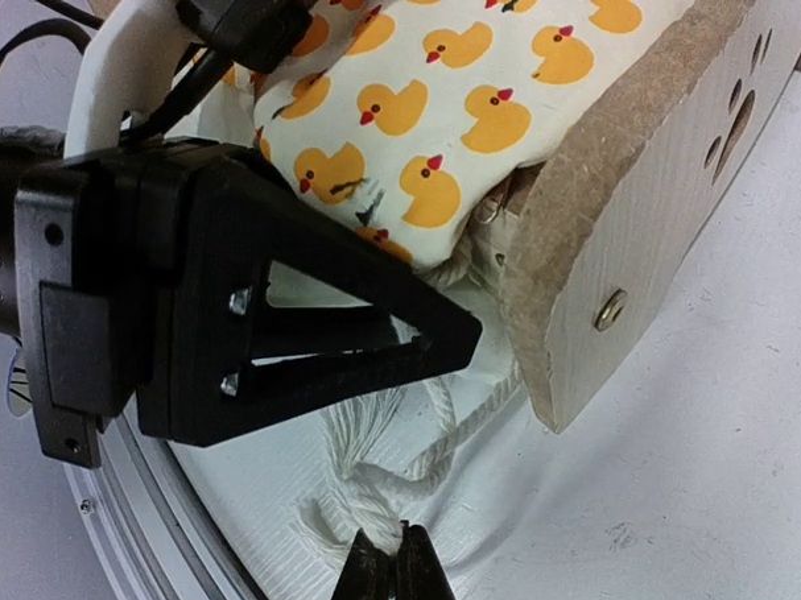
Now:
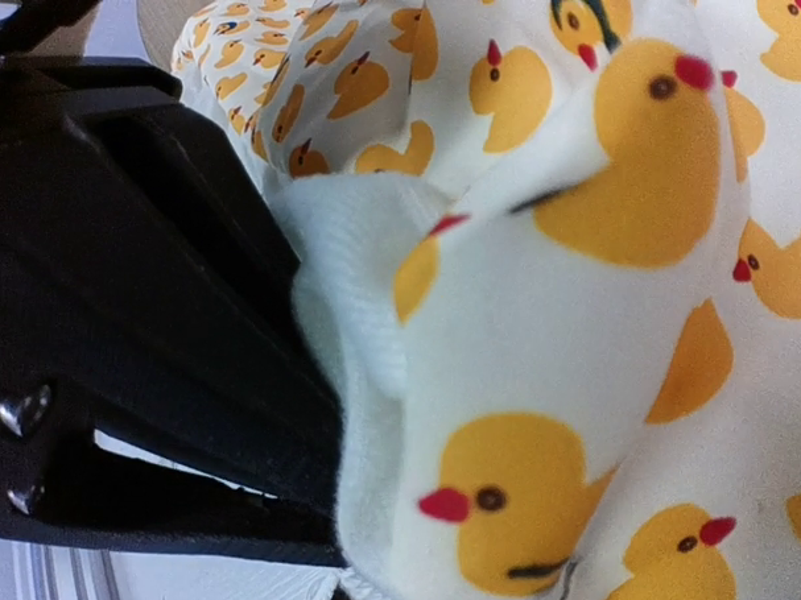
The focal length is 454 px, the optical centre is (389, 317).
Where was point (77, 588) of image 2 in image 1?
[125, 444]
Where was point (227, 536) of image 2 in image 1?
moved
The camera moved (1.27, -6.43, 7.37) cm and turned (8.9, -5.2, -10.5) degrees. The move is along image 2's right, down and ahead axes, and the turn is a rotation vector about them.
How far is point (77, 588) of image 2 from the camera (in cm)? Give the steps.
Same point in image 1: (125, 444)
Lens distortion: too large to triangulate
Estimated depth ≈ 18.6 cm
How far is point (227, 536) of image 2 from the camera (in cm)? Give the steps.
Same point in image 1: it moved, so can't triangulate
Estimated depth ≈ 6.2 cm
